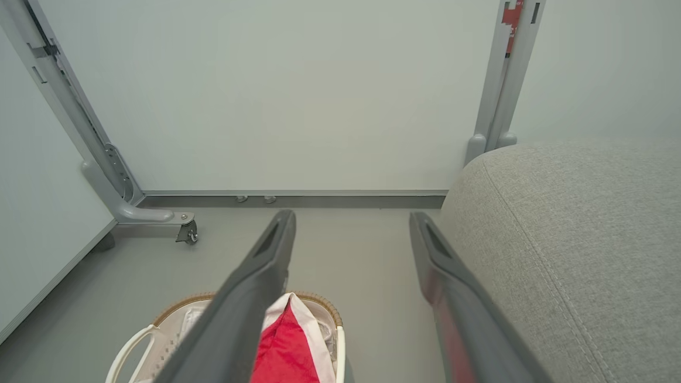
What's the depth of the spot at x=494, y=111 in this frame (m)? Estimated at 0.698 metres.
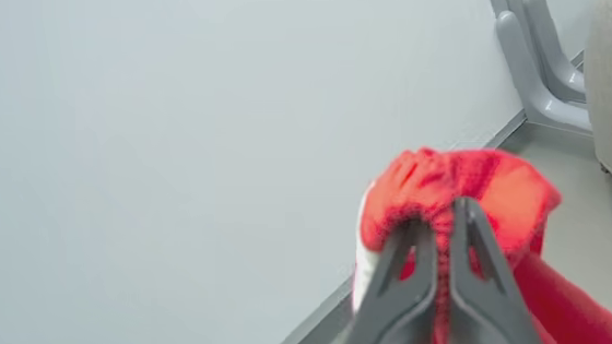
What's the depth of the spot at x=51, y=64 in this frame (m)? Estimated at 0.563 metres.
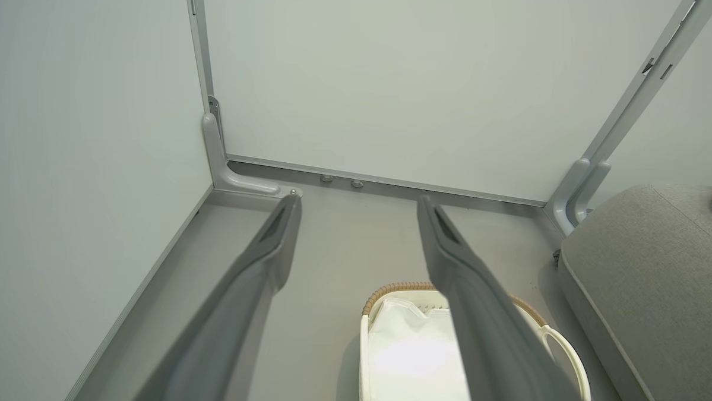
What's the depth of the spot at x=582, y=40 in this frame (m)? Estimated at 0.635 metres.
